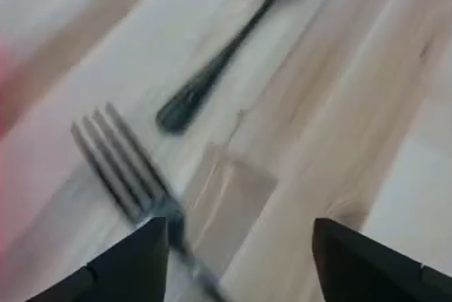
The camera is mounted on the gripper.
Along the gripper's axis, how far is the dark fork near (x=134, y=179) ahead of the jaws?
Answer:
about 0.076 m
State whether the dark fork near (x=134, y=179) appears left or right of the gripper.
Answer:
left
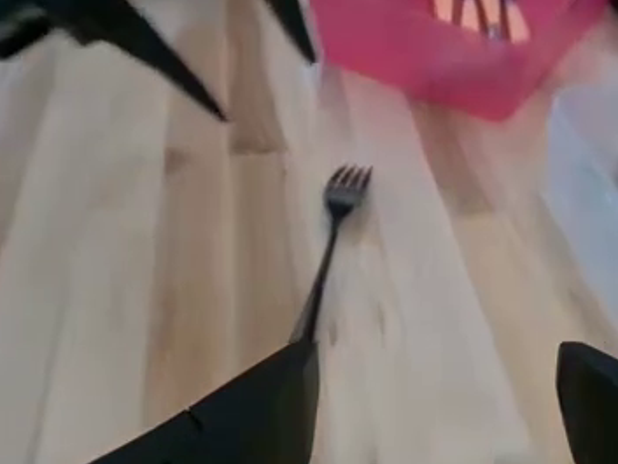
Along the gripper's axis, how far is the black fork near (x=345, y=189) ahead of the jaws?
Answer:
about 0.250 m
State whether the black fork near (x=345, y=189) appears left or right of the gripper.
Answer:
left
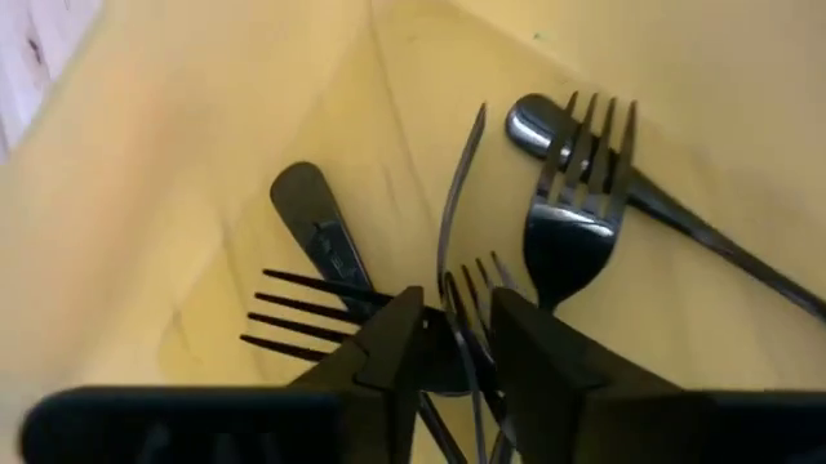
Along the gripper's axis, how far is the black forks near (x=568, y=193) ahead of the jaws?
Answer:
about 0.019 m
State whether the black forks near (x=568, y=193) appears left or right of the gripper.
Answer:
right
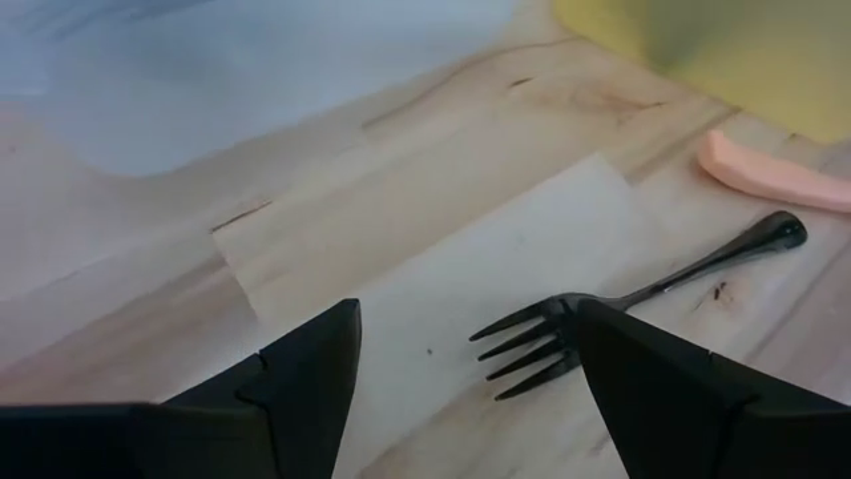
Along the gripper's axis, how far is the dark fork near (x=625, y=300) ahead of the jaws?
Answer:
about 0.041 m
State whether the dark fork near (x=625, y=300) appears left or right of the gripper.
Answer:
right
